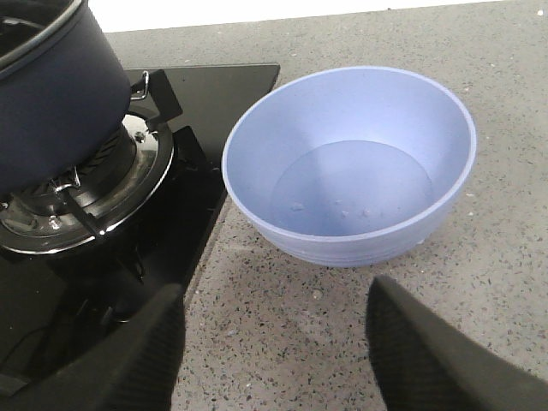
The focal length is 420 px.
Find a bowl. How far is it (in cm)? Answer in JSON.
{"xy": [347, 164], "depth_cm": 31.9}
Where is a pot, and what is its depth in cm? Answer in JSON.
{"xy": [65, 90], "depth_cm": 27.4}
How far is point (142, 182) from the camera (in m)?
0.357
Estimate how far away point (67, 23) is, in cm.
26.6
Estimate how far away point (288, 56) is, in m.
0.461
